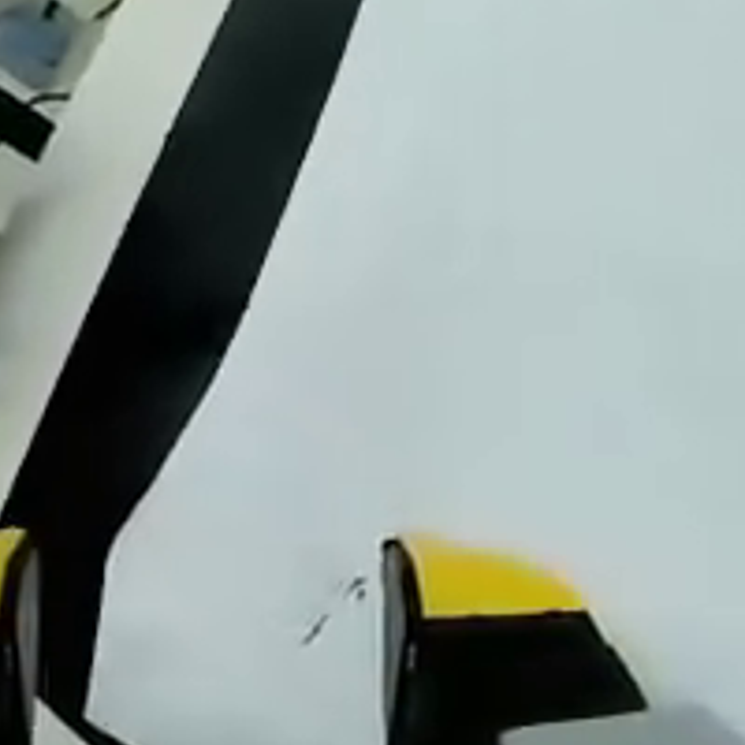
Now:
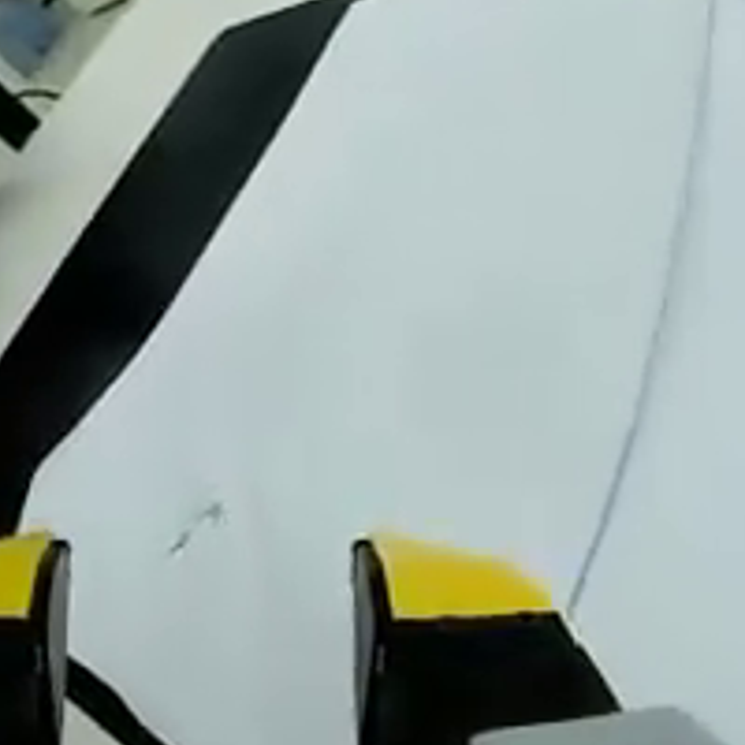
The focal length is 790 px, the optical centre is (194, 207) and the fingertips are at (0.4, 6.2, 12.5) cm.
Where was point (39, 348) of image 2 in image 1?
[101, 379]
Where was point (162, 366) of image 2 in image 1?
[246, 393]
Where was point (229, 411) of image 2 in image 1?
[347, 438]
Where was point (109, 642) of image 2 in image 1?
out of view
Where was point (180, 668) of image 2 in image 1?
out of view
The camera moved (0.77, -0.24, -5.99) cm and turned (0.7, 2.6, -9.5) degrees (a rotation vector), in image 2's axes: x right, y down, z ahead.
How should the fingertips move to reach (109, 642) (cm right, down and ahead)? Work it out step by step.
Match in image 1: out of view, so can't triangulate
Depth by eye ≈ 18.9 cm
Right of the camera ≈ -2.3 cm
Down from the camera ≈ 11.8 cm
From the fingertips = (right, down, depth) − fingertips = (-2.3, 11.8, 18.9) − (0.4, 6.2, 12.5) = (-2.7, 5.6, 6.4) cm
Between the fingers? no
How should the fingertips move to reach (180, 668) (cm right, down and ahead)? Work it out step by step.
Match in image 1: out of view, so can't triangulate
Depth by eye ≈ 16.7 cm
Right of the camera ≈ -0.3 cm
Down from the camera ≈ 11.1 cm
From the fingertips = (right, down, depth) − fingertips = (-0.3, 11.1, 16.7) − (0.4, 6.2, 12.5) = (-0.7, 4.9, 4.2) cm
Between the fingers? no
